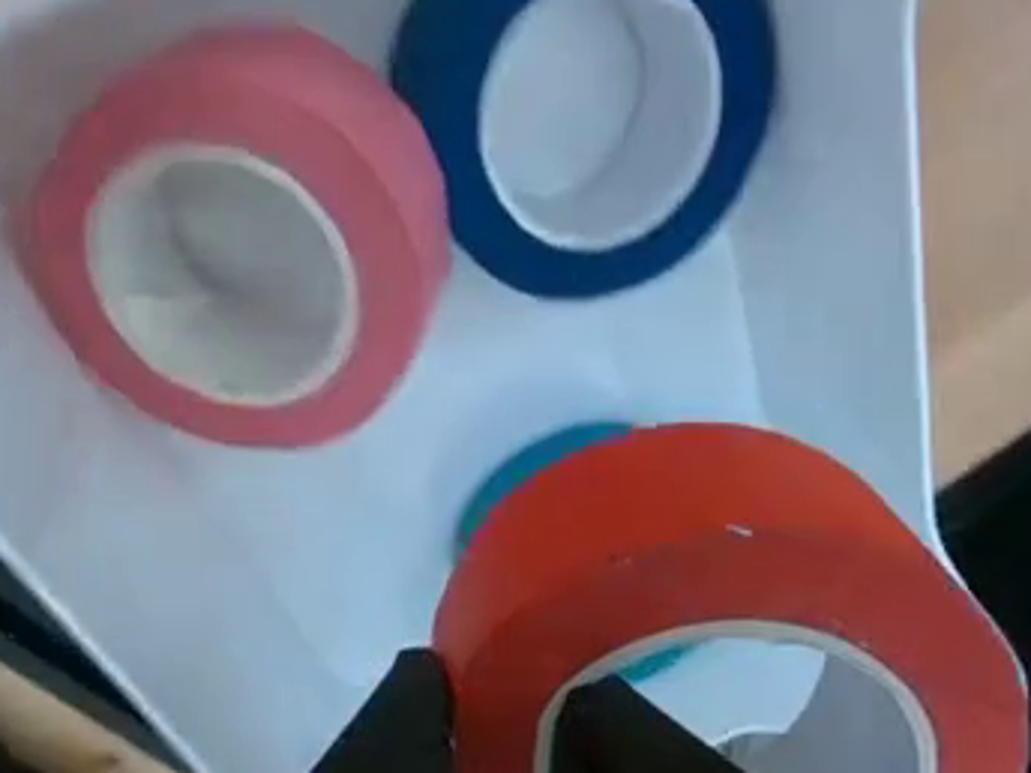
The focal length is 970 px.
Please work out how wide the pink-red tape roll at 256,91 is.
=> 6.2 centimetres
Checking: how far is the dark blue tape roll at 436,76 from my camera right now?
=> 15.7 centimetres
